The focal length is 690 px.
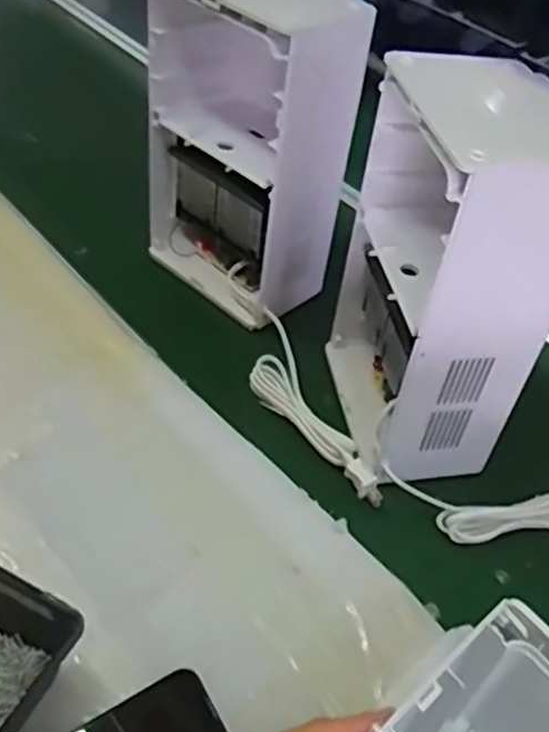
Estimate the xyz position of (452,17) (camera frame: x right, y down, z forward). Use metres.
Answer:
(0.383, -0.753, 1.422)

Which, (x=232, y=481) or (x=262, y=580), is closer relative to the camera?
(x=262, y=580)

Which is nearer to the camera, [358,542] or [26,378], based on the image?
[358,542]

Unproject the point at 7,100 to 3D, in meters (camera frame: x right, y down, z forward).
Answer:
(-0.525, -0.525, 1.387)

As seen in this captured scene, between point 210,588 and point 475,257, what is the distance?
0.347 m

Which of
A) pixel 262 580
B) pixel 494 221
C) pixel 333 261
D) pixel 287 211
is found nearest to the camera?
pixel 494 221

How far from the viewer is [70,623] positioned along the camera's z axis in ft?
1.634

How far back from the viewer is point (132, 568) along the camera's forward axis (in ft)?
1.979

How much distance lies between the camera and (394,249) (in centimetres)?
65.9

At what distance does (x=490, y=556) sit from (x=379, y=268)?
29.4 cm

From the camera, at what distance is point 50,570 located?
23.54 inches

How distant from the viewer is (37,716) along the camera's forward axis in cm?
51.6

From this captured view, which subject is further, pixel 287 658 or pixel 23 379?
pixel 23 379

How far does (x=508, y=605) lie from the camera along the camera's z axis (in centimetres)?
45.0

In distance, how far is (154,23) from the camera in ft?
2.362

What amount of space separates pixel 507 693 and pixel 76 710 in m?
0.311

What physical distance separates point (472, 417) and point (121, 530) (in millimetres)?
335

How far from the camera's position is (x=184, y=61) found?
771mm

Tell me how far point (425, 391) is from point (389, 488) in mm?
136

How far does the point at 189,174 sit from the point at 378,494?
444 millimetres

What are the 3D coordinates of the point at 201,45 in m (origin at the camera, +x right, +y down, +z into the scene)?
(-0.081, -0.357, 0.757)

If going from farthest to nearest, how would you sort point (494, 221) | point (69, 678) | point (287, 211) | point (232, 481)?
point (287, 211), point (232, 481), point (69, 678), point (494, 221)

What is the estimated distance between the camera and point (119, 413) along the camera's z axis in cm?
71.7
